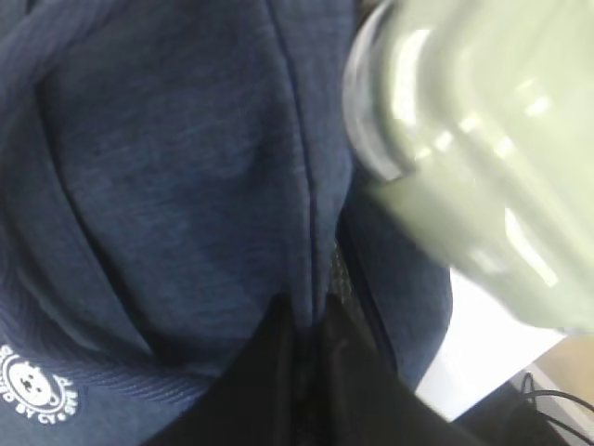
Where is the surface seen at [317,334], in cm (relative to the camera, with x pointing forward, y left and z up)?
(9.7, -0.4, -2.7)

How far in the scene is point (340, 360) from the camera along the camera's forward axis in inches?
3.34

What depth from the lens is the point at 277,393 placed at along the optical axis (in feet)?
0.25

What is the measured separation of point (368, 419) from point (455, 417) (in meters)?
0.34

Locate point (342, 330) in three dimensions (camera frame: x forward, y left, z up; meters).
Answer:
(0.096, -0.010, -0.026)

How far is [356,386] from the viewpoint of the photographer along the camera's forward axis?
77 millimetres

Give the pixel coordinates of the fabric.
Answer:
(186, 158)

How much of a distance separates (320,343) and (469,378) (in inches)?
12.12

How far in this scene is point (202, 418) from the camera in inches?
2.64

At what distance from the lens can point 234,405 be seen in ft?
0.23

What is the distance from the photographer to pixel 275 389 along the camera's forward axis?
7.6cm

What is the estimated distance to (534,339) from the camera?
36.7 cm

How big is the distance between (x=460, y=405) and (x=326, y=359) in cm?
31.7

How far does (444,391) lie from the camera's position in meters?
0.35
